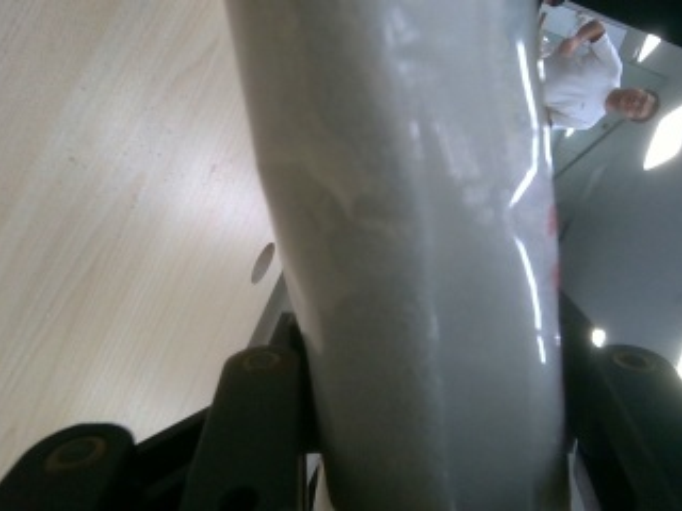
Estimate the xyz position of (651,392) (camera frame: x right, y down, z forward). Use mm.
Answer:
(44, 20, 62)

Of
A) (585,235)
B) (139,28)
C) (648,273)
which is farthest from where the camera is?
(585,235)

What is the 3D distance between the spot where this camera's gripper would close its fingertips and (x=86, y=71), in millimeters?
176

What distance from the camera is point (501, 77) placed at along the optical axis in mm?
59

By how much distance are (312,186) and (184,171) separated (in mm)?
268

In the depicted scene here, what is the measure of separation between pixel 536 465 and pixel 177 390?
17.59 inches

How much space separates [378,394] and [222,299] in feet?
1.393

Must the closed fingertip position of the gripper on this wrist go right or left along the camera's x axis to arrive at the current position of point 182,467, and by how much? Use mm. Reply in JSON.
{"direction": "left", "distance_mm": 40}

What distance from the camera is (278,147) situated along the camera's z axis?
63 millimetres

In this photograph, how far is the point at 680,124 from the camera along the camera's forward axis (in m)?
3.269

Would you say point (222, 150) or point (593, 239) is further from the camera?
point (593, 239)

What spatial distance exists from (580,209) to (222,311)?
3891 millimetres

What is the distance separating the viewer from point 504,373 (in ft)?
0.207

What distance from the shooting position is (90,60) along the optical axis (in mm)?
203

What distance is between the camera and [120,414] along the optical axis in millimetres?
366

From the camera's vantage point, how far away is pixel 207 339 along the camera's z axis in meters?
0.476

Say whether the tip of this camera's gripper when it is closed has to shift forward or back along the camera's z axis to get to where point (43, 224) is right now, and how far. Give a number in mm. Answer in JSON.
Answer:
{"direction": "forward", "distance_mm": 106}

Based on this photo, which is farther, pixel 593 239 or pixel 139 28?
pixel 593 239

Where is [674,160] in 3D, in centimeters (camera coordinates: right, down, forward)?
(249.6, -71.1, 326.2)

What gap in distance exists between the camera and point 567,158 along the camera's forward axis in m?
3.745

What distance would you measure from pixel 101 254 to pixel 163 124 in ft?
0.260

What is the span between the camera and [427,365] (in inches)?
2.45

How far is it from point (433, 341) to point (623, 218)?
4086mm

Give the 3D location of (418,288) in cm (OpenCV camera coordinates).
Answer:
(1.0, 0.4, 6.1)

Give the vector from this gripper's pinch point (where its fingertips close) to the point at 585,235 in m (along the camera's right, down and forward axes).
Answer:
(2.003, -0.174, 3.568)

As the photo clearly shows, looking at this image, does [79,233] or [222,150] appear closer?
[79,233]

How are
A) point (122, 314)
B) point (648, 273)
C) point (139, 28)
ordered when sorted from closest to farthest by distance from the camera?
point (139, 28) < point (122, 314) < point (648, 273)
